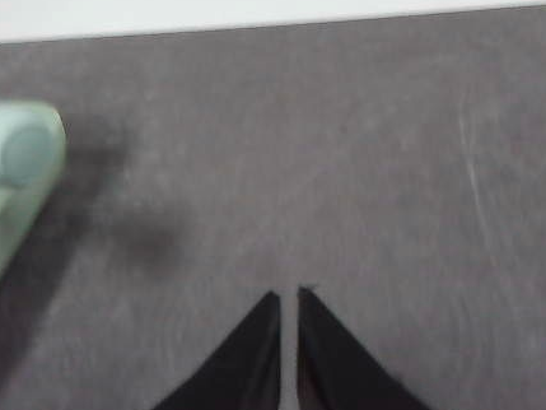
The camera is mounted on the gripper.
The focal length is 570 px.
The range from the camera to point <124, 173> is 428 mm.
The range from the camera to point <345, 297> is 308 mm.
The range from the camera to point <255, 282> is 322 mm.
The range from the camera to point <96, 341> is 293 mm.
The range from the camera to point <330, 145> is 445 mm.
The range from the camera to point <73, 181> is 422 mm.
